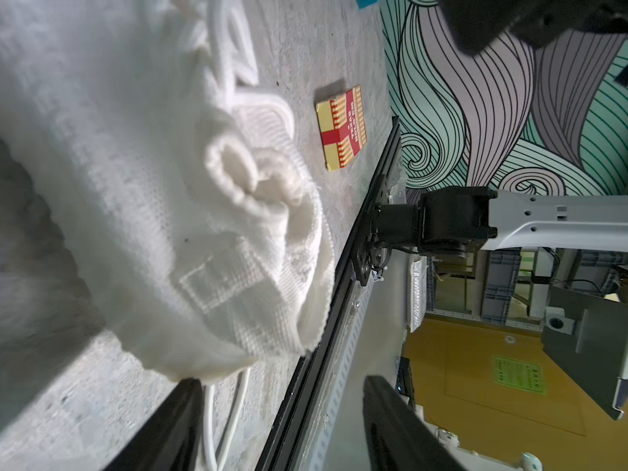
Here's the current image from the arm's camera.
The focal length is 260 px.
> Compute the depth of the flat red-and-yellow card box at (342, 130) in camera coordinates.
0.280 metres, roughly.
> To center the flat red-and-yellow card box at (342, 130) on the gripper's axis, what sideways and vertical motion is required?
It's 0.064 metres right and 0.059 metres up in the gripper's frame.
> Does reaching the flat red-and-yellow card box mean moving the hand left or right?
It's right for the flat red-and-yellow card box.
